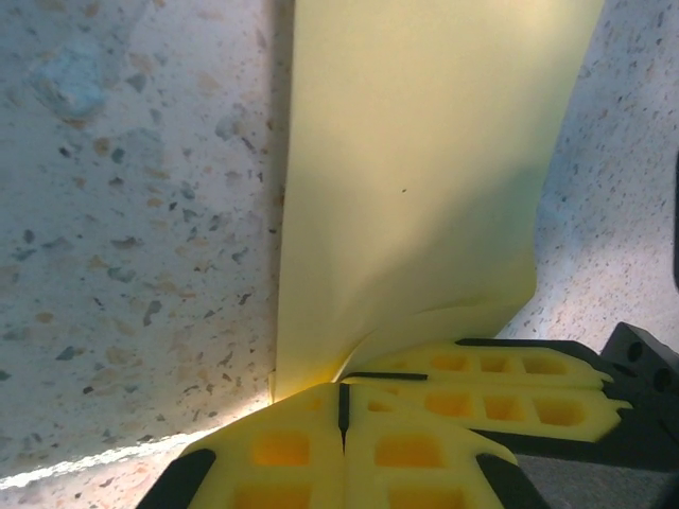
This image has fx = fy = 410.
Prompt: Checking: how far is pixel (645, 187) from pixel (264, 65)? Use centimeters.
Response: ~19.2 centimeters

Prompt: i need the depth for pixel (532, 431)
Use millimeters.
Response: Estimated at 82 millimeters.

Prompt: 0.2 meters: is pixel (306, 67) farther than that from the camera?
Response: no

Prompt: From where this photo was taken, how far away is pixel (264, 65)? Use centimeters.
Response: Around 6.5 centimeters.

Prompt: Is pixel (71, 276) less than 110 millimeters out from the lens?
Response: yes

